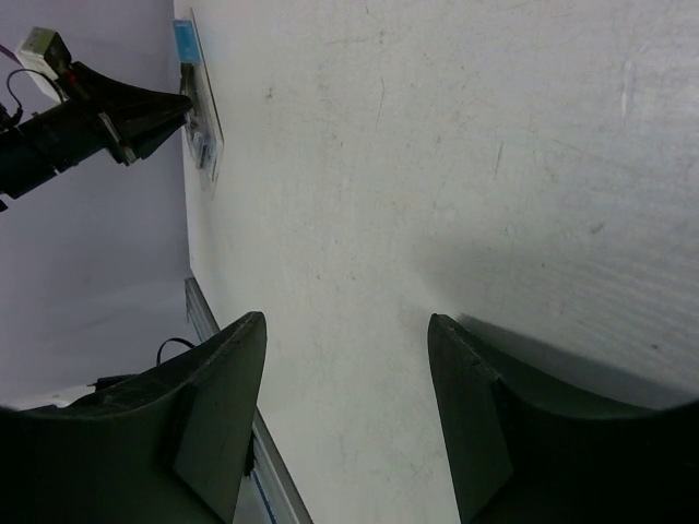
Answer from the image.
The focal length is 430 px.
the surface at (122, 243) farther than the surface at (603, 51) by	60.0 centimeters
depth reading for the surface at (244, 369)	12.1 centimeters
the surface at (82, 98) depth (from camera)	43.0 centimeters
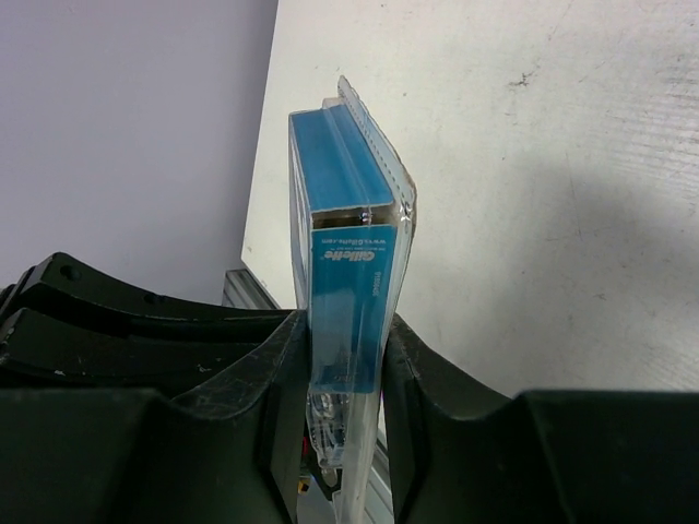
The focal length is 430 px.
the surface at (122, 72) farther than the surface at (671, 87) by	33.0 centimeters
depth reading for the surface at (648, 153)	19.7 centimeters
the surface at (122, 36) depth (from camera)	50.5 centimeters
